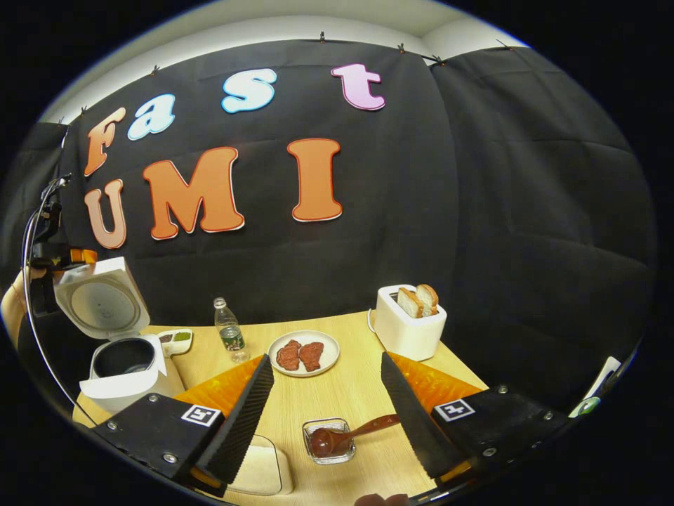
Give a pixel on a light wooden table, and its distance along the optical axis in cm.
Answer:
355,393, 39.9 centimetres
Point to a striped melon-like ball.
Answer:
I can't tell, because I don't see any striped melon-like ball.
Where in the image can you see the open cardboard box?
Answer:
There isn't an open cardboard box in this view.
